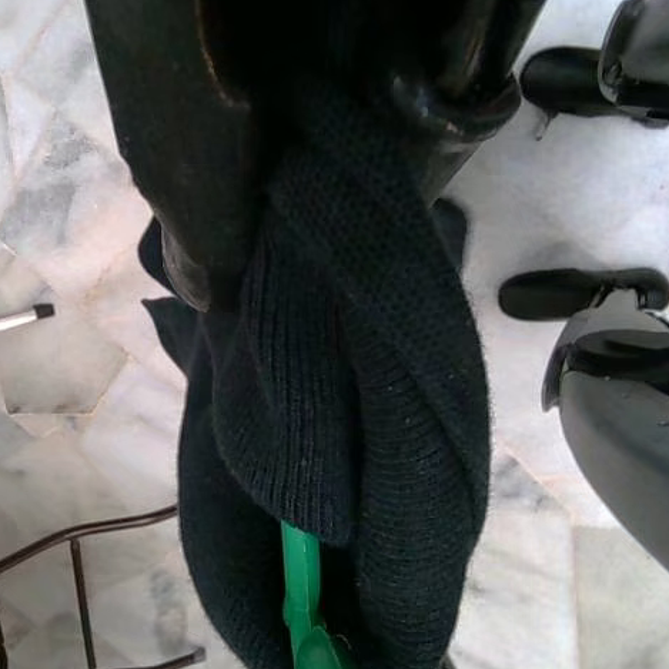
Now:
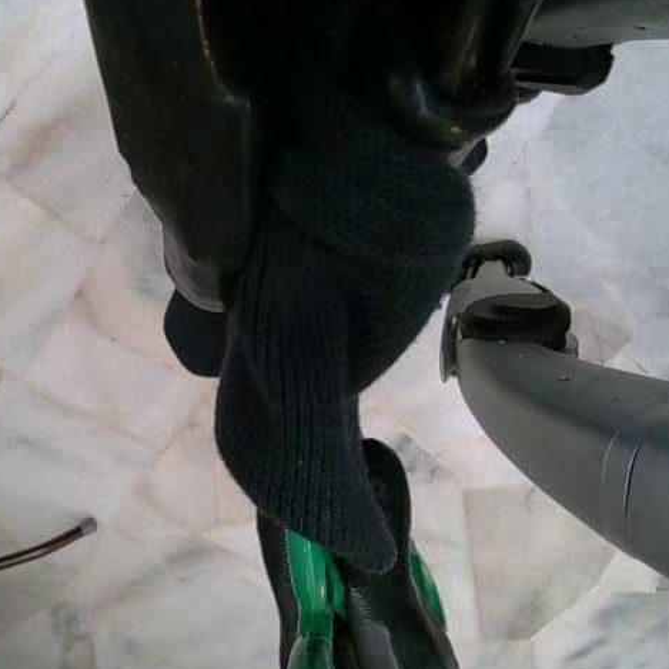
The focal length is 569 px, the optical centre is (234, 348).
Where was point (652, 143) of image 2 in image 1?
out of view
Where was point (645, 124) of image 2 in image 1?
out of view
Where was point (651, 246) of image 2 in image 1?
out of view
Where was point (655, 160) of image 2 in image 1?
out of view
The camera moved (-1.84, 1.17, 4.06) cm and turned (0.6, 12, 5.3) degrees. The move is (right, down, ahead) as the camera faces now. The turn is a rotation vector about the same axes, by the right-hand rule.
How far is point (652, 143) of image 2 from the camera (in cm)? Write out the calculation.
Same point in image 1: out of view, so can't triangulate
Depth by eye ≈ 68.7 cm
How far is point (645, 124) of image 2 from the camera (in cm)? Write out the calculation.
Same point in image 1: out of view, so can't triangulate
Depth by eye ≈ 68.1 cm
